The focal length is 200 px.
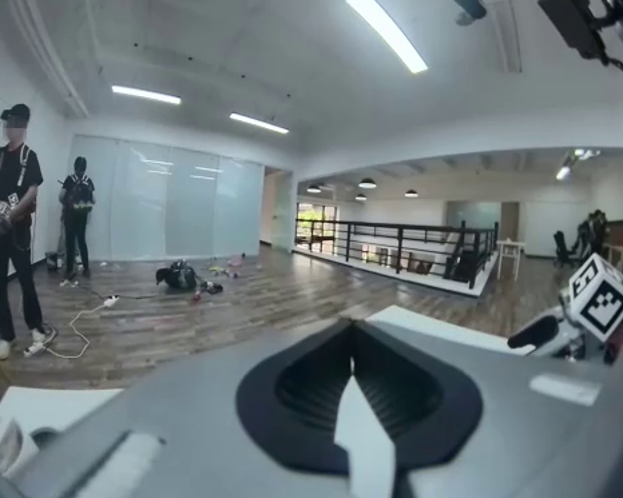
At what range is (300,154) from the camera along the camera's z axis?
5.056 meters

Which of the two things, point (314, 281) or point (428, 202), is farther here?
point (428, 202)

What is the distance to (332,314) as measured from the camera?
79.68 inches

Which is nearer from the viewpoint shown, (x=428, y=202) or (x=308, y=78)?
(x=308, y=78)

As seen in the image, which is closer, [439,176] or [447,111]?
[447,111]

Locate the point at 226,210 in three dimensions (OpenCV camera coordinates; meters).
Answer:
(-1.828, -0.798, 4.271)

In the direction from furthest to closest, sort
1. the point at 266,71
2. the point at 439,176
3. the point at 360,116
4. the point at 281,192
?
the point at 281,192 → the point at 439,176 → the point at 360,116 → the point at 266,71

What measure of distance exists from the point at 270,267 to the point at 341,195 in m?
2.859

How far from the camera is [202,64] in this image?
252.9cm

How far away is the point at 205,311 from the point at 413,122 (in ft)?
12.391

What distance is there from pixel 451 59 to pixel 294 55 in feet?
7.582

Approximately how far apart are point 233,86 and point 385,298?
4.257 meters

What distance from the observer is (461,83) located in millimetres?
1831

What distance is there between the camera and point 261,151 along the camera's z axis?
447.1 cm

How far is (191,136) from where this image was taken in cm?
356.5

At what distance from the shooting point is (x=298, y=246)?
5.553 meters

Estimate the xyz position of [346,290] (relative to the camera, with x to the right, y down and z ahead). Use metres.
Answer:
(0.463, 0.562, 2.683)

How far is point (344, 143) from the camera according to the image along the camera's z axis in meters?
3.855

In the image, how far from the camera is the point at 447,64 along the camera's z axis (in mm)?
1822

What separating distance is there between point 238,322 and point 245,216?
10.309ft

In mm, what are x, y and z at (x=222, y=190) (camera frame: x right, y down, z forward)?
(-1906, -1203, 4153)

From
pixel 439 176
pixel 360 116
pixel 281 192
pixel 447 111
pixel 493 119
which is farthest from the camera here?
pixel 281 192

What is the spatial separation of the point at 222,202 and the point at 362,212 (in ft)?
11.284
